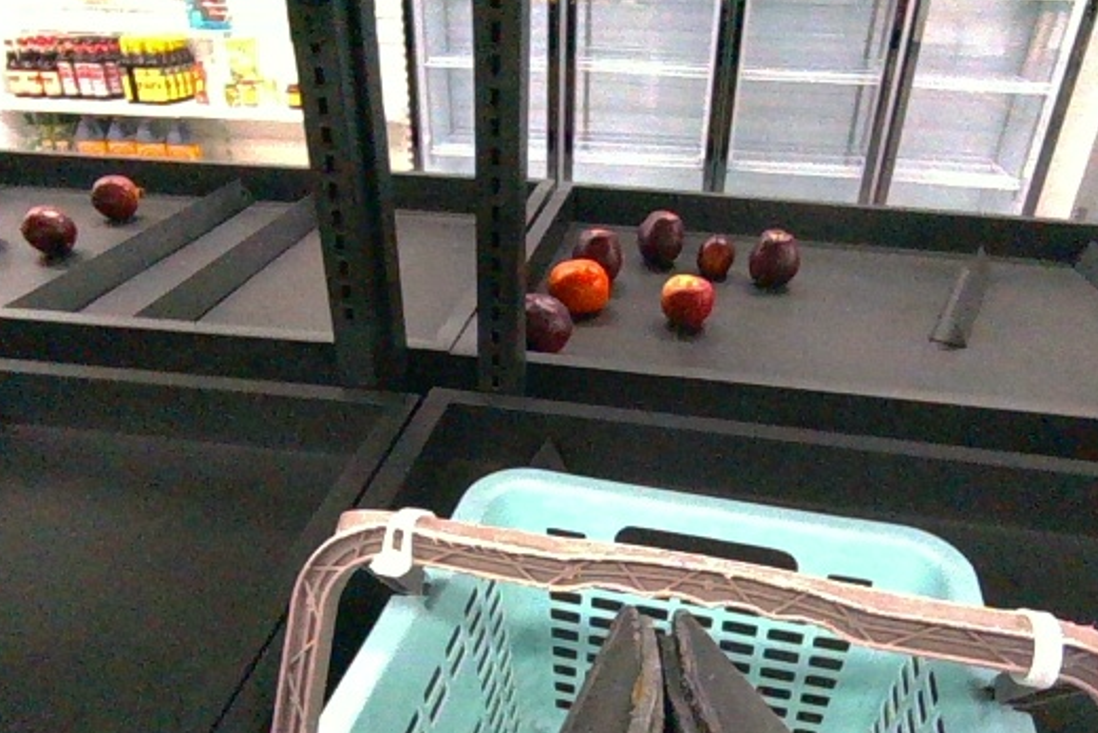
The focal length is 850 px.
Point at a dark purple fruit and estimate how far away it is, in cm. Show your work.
Position in the image: (664, 231)
Endpoints: (660, 210), (660, 269)
Apparent span = 269 − 210 = 59 px
Actual span ≈ 10.0 cm
Distance from the camera = focal length × actual span ÷ apparent span = 850 × 10.0 ÷ 59 = 144.1 cm
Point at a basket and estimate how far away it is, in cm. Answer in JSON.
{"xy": [438, 727], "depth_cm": 42.6}
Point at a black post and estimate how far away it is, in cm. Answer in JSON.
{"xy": [499, 358], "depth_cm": 83.9}
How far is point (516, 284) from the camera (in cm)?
78.8
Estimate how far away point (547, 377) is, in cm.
93.3
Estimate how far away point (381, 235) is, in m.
0.82
